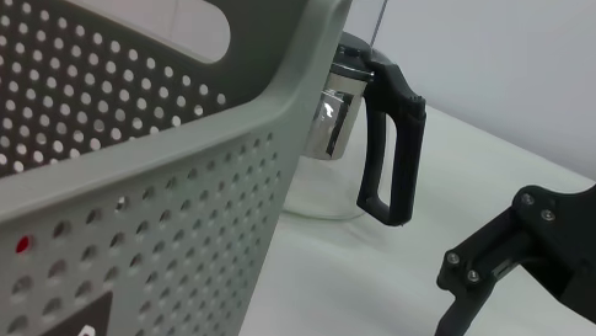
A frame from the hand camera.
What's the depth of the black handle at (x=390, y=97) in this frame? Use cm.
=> ~49.7 cm
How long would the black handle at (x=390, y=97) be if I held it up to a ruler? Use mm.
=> ~108 mm
